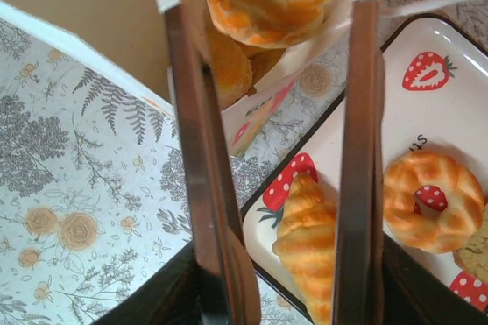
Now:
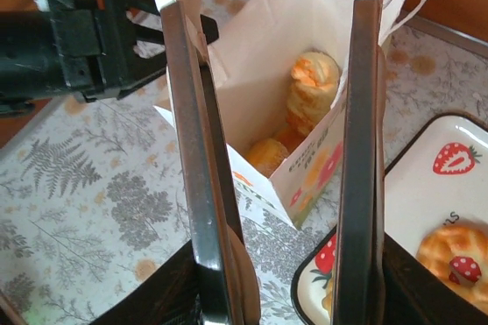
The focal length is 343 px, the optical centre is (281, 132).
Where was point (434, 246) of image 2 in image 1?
[400, 176]
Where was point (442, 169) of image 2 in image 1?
[413, 84]
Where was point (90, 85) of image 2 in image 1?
moved
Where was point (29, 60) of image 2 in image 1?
moved
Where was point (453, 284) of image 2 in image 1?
[416, 216]
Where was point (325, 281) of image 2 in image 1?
[274, 220]
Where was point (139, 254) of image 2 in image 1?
[29, 201]
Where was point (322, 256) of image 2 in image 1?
[271, 191]
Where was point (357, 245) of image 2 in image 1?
on the gripper
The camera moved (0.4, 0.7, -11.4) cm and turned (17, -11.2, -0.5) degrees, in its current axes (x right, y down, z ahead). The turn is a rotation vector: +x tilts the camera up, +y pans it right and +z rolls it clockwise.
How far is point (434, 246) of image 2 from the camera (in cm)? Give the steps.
Same point in image 1: (400, 176)
Lens distortion: small
With the camera's turn undone = (400, 176) rotated by (-17, 11.2, 0.5) degrees = (497, 299)
Shift in x = 497 − 434 = 63 px
Pixels from centre = 497 − 281 = 216 px
Depth = (focal length × move right − pixels from centre × move ahead) ÷ shift = (343 × 0.4 − 216 × (-11.4)) ÷ 63 = (137.2 − (-2462.4)) ÷ 63 = 2599.6 ÷ 63 = 41.3 cm
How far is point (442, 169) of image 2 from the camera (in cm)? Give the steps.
Same point in image 1: (413, 84)
Lens distortion: small
With the camera's turn undone = (413, 84) rotated by (-17, 11.2, 0.5) degrees = (498, 189)
Shift in x = 498 − 442 = 56 px
Pixels from centre = 498 − 281 = 217 px
Depth = (focal length × move right − pixels from centre × move ahead) ÷ shift = (343 × 0.4 − 217 × (-11.4)) ÷ 56 = (137.2 − (-2473.8)) ÷ 56 = 2611 ÷ 56 = 46.6 cm
